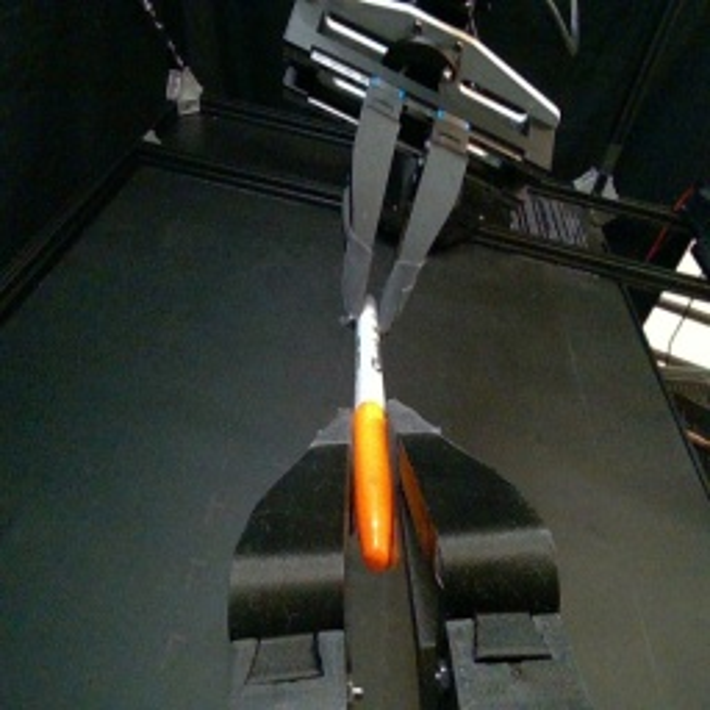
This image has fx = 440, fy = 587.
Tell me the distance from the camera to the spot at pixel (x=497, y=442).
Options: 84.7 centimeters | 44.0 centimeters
44.0 centimeters
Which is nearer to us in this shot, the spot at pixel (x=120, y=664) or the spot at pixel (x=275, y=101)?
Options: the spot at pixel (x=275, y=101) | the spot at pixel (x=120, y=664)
the spot at pixel (x=120, y=664)
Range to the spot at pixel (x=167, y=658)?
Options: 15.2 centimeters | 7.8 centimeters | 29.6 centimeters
29.6 centimeters
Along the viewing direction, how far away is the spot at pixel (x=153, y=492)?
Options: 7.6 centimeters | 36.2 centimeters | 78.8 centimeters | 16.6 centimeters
36.2 centimeters
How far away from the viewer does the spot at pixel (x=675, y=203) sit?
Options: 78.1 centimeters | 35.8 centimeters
78.1 centimeters
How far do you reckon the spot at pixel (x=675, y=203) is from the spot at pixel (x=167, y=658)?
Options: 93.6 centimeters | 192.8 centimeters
93.6 centimeters
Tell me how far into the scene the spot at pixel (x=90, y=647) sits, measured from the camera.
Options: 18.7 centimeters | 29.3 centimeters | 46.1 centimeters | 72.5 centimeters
29.3 centimeters
